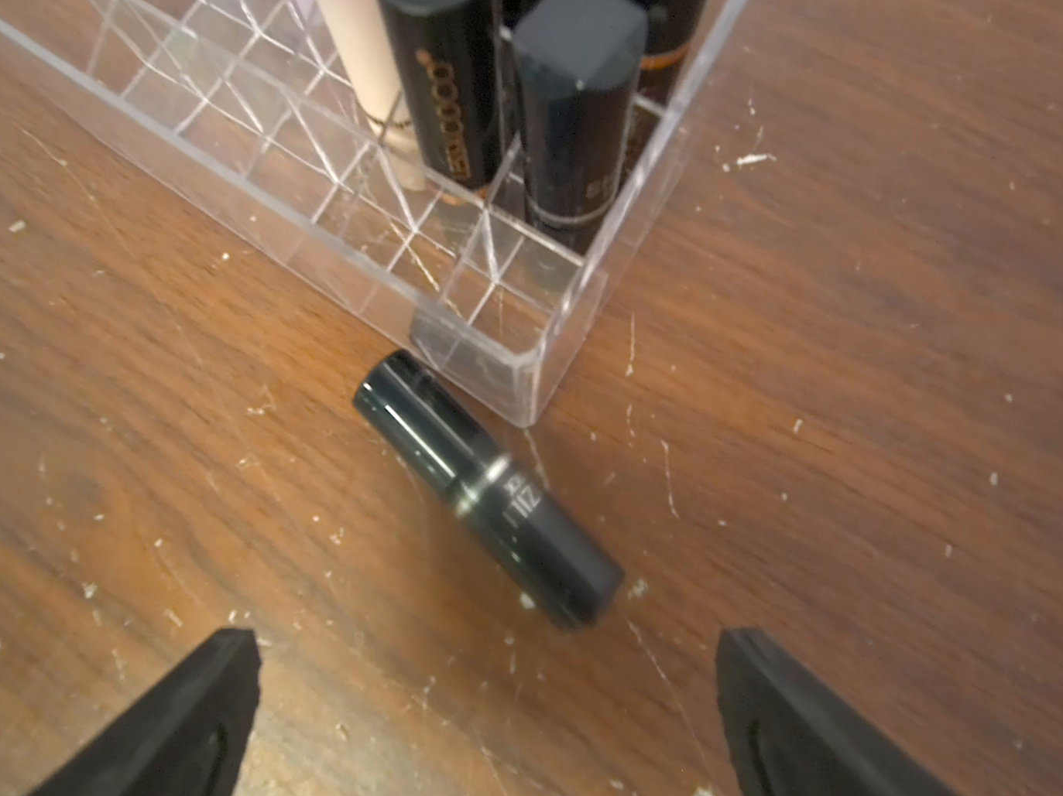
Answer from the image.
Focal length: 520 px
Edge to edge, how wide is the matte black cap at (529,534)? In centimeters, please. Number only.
2
